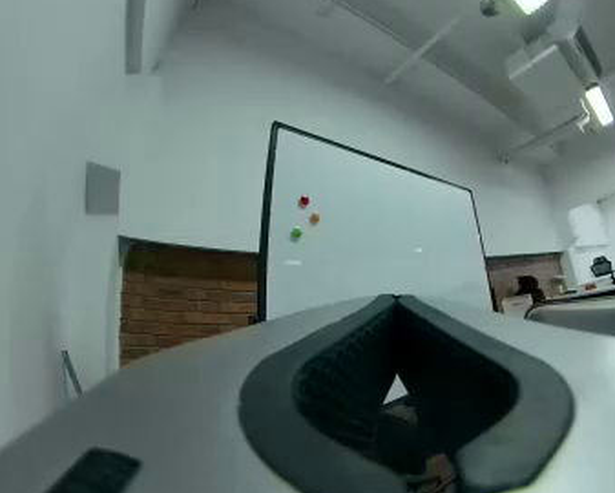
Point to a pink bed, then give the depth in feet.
pink bed not found
Pixel 294,46 nearer to the lens than pixel 141,141? Return a boolean.
false
Give the pixel coordinates of a whiteboard.
365,236
